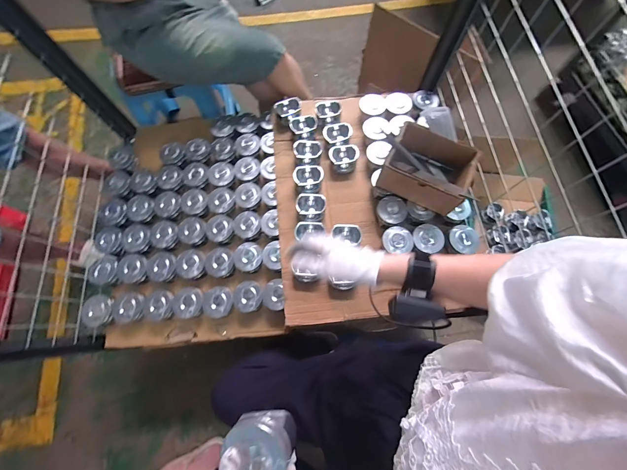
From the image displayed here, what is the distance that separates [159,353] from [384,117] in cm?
112.5

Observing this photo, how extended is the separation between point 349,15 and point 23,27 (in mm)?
1450

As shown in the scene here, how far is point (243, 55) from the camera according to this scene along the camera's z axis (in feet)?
2.430

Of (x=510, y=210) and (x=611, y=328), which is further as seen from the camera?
(x=510, y=210)

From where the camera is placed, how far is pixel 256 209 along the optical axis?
0.798 meters

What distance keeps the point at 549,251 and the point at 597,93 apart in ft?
4.177

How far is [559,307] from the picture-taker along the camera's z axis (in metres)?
0.187

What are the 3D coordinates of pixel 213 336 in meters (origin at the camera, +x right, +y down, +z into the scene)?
(-0.259, 0.261, 0.713)

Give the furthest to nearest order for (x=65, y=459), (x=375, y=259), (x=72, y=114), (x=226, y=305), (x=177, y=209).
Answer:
1. (x=72, y=114)
2. (x=65, y=459)
3. (x=177, y=209)
4. (x=226, y=305)
5. (x=375, y=259)

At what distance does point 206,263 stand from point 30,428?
3.155ft

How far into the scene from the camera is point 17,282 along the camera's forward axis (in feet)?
1.812

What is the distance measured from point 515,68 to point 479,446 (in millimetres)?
639

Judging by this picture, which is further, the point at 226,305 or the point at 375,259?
the point at 226,305

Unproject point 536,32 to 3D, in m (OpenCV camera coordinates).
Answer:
(0.378, -0.344, 0.469)

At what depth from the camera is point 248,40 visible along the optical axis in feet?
2.361

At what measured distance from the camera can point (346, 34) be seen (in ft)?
4.859

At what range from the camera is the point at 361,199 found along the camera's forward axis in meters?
0.763

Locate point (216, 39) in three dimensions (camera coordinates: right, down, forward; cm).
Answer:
(-24.9, -50.4, 71.2)

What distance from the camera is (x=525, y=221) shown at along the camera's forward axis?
3.439 feet

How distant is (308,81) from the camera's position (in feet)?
4.677

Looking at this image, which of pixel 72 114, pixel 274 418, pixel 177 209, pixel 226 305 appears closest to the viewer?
pixel 274 418

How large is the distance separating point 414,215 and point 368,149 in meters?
0.219

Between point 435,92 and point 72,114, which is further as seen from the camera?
point 72,114
